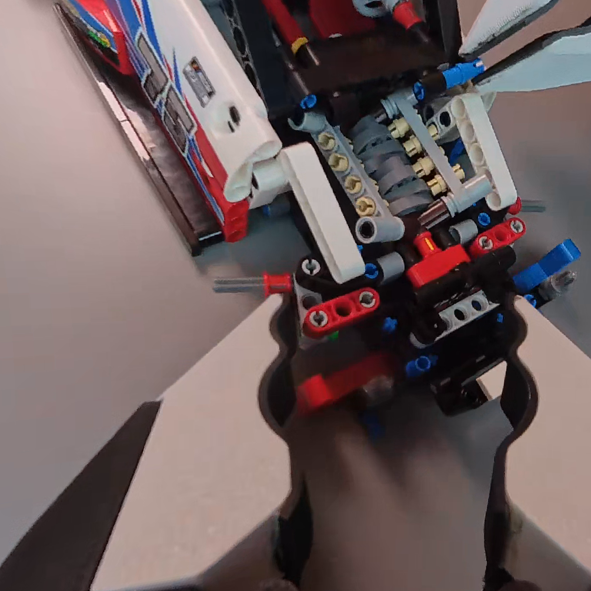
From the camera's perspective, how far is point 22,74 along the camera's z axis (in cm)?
18.6

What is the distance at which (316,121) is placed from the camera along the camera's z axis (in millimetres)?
142

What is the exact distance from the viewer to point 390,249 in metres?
0.143

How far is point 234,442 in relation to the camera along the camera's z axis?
0.277 feet

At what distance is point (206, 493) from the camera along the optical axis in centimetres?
7.5

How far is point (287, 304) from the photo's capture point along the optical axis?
12.7 cm

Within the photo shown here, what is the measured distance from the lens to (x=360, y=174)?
14.0cm

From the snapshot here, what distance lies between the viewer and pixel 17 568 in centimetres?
6.9

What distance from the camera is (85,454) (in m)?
0.141
